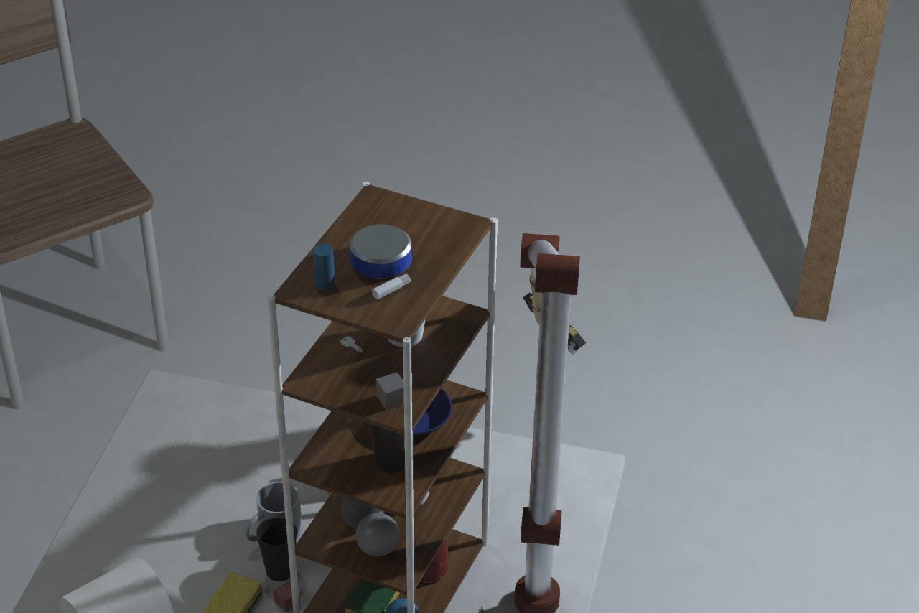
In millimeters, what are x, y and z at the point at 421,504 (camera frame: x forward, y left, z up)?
(2734, 61, -315)

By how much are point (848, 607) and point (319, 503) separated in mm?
1303

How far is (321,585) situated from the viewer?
2.827 metres

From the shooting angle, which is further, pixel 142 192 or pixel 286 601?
pixel 142 192

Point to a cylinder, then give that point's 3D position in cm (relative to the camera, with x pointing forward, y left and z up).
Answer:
[324, 267], at (231.1, 18.1, 5.2)

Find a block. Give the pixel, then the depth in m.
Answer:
(390, 390), 2.390 m

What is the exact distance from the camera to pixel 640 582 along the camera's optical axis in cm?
370.8

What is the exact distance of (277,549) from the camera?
277.8 centimetres

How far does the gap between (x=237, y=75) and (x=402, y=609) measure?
280.4 centimetres

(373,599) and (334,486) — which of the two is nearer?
(334,486)

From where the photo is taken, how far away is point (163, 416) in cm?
313.4

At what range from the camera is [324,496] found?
298.9 centimetres

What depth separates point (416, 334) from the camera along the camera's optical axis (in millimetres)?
2495

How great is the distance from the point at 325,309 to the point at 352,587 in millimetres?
688

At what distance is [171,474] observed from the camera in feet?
9.926

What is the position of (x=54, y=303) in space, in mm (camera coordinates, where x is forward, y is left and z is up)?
(4389, 1030, 8)

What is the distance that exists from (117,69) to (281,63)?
493 millimetres

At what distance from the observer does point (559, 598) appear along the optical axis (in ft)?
9.187

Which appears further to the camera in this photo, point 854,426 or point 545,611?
point 854,426
